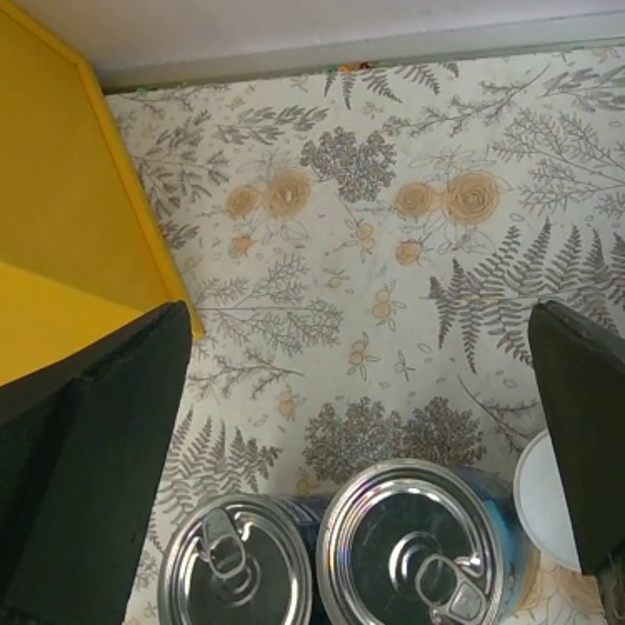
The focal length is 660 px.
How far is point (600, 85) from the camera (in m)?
0.45
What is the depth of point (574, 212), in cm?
42.2
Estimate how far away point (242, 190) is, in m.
0.53
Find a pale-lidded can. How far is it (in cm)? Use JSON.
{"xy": [422, 542], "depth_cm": 28.6}
